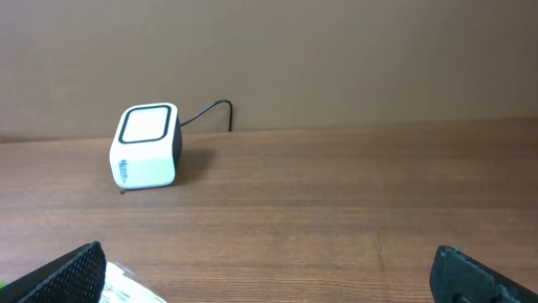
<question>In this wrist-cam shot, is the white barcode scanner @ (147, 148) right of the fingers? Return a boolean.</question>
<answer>false</answer>
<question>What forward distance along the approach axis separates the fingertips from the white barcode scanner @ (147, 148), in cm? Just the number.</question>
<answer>35.0</answer>
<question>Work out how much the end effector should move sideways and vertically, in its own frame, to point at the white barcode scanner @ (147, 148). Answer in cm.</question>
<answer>left 17.1, then down 14.0</answer>
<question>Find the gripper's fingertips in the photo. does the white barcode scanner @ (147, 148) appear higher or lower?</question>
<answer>higher</answer>
